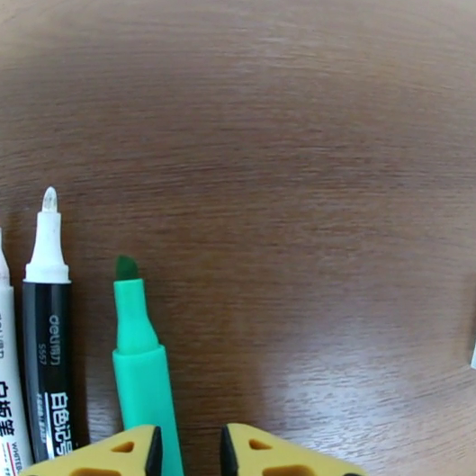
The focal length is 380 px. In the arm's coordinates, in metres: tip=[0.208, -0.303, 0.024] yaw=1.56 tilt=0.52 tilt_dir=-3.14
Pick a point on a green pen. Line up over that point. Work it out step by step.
Green pen: pixel (139, 354)
Where the gripper would land: (203, 411)
Error right in the image ≈ -0.017 m
Error up in the image ≈ 0.021 m
Image right, in the arm's axes = (cos(yaw), sin(yaw)) = (cos(1.56), sin(1.56)) = (0.011, 1.000)
Image up, in the arm's axes = (-sin(yaw), cos(yaw)) = (-1.000, 0.011)
Move = error right × image right + error up × image up = -0.017 × (0.011, 1.000) + 0.021 × (-1.000, 0.011) = (-0.021, -0.017) m
Target = tip + move = (0.208, -0.303) + (-0.021, -0.017) = (0.187, -0.320) m
Distance to move = √((-0.021)² + (-0.017)²) = 0.027 m
Lined up to begin with (within 0.02 m)? 0.027 ≥ 0.02, so no
